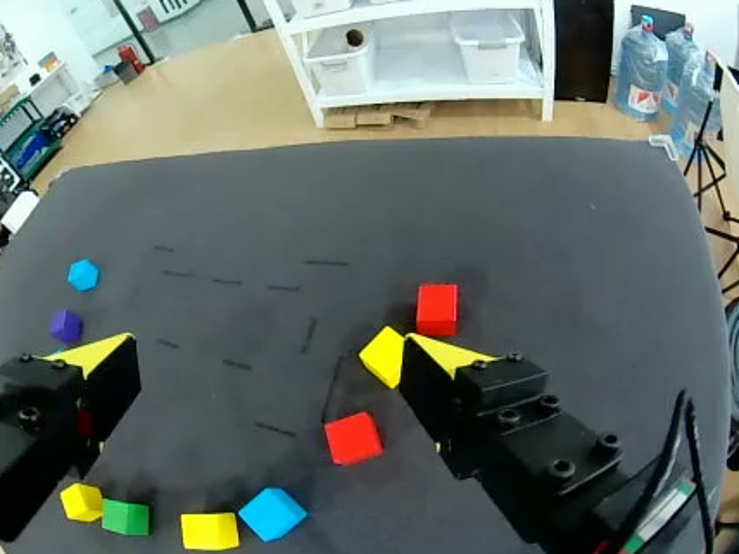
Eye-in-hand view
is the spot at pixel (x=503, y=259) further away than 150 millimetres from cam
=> Yes
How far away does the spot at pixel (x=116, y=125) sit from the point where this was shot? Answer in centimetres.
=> It's roughly 230 centimetres from the lens.
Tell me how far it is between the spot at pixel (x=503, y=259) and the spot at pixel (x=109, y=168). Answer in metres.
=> Looks like 0.70 metres.
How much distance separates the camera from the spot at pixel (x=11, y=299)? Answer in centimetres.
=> I'd estimate 41 centimetres.
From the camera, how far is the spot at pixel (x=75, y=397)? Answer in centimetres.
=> The camera is 6 centimetres from the spot at pixel (x=75, y=397).
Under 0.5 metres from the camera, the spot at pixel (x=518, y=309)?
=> Yes
